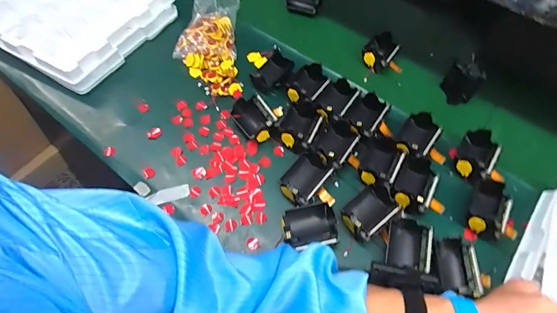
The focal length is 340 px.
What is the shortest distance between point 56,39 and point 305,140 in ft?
1.562

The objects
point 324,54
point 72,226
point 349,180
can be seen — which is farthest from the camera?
point 324,54

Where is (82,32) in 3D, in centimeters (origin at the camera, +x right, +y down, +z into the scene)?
(-34.5, -22.1, 60.8)

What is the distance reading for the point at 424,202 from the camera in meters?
0.446

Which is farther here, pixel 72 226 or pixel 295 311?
pixel 295 311

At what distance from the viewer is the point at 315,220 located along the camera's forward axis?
1.483 ft

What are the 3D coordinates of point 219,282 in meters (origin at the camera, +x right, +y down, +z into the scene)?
(-0.051, 0.111, 0.305)

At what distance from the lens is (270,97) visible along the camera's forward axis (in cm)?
56.6

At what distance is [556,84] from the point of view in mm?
605

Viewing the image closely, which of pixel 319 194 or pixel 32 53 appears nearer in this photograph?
pixel 319 194

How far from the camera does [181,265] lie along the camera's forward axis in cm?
27.8

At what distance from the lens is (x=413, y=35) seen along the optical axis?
0.799m

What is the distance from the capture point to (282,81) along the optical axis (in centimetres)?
55.8

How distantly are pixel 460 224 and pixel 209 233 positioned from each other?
34.1 centimetres

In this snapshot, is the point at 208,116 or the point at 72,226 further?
the point at 208,116

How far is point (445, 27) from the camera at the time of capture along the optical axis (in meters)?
0.767

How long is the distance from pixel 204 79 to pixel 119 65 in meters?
0.166

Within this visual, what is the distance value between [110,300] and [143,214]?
0.082 m

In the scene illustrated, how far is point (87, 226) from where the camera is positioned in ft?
0.821

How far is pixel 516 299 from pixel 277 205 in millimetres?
289

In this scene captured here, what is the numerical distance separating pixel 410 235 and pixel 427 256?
0.041 metres

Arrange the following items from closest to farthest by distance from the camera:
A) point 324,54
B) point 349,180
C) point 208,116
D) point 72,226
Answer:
point 72,226, point 349,180, point 208,116, point 324,54

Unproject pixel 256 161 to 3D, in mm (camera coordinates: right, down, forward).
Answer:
(-33, 8, 518)
